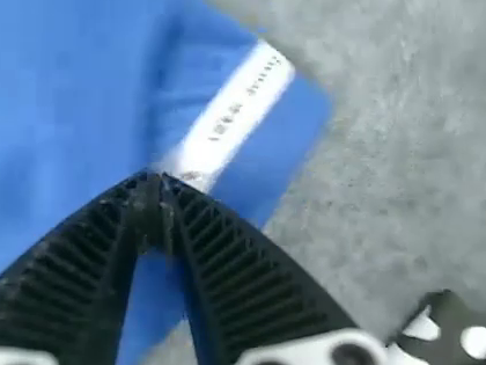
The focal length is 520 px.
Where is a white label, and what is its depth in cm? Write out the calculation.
Pixel: (232, 108)
Edges: (209, 102), (249, 133)
Span in the image = √((249 − 209)² + (133 − 102)²) = 51 px
True span ≈ 1.5 cm
Depth = focal length × true span ÷ span in the image = 520 × 1.5 ÷ 51 = 15.3 cm
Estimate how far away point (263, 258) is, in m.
0.10
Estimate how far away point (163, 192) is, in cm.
12.8
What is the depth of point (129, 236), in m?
0.11
